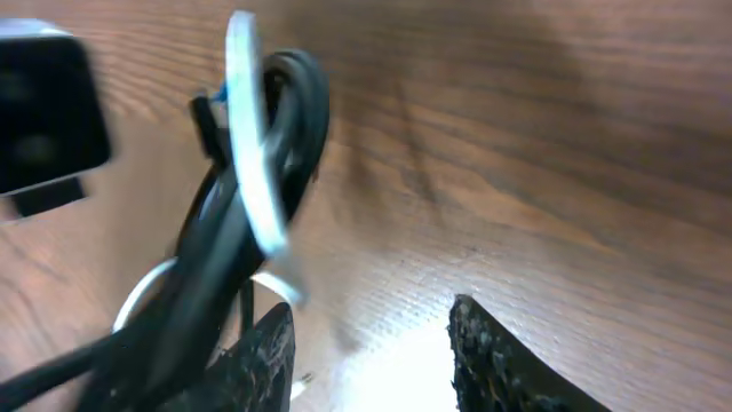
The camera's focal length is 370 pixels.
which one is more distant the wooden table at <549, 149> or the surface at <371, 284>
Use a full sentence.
Between the surface at <371, 284> and the wooden table at <549, 149>, the one that lies farther from the camera is the surface at <371, 284>.
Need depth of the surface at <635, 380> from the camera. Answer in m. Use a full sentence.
The surface at <635, 380> has a depth from the camera of 0.145 metres.
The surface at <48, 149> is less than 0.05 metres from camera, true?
No
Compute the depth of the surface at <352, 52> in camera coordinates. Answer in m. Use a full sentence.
Along the camera's viewing axis, the surface at <352, 52> is 0.228 metres out.
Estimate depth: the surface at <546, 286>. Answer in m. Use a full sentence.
The distance from the camera to the surface at <546, 286> is 0.164 metres.
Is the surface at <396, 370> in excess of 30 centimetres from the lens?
No
